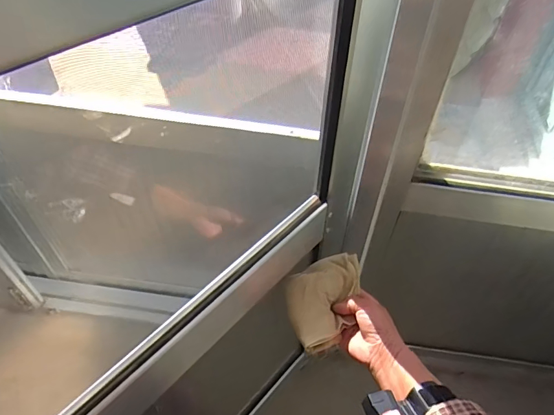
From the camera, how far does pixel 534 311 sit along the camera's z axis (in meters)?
0.89

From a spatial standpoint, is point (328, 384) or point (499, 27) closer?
point (328, 384)

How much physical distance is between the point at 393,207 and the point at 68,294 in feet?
3.00

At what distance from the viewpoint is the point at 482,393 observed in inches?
46.04

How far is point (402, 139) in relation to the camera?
0.55 m

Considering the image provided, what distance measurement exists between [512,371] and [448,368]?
166 millimetres

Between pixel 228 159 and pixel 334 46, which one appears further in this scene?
pixel 228 159

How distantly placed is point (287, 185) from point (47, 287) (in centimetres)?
68.3

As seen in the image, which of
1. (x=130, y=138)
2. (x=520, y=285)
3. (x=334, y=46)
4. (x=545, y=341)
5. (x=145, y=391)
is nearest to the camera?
(x=334, y=46)

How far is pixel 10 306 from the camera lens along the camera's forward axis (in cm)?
118.2

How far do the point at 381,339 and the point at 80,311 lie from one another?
0.91 m

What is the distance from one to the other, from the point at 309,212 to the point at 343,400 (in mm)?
612

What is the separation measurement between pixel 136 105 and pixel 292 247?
365 millimetres

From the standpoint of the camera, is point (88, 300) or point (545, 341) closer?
point (545, 341)

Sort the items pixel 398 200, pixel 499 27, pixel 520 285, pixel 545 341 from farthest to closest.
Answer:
1. pixel 499 27
2. pixel 545 341
3. pixel 520 285
4. pixel 398 200

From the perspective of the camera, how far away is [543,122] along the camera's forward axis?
1858mm

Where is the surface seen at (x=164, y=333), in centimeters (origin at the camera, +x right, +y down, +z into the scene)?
(-11.7, 13.3, 45.8)

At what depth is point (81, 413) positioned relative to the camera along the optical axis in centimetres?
40.6

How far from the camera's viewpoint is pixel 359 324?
0.56 meters

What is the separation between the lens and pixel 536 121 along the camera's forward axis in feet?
6.24

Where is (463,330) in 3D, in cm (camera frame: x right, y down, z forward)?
(48.3, 32.0, 106.8)

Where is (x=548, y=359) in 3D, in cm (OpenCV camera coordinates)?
(65.5, 36.6, 97.7)

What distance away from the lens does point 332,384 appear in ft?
3.25
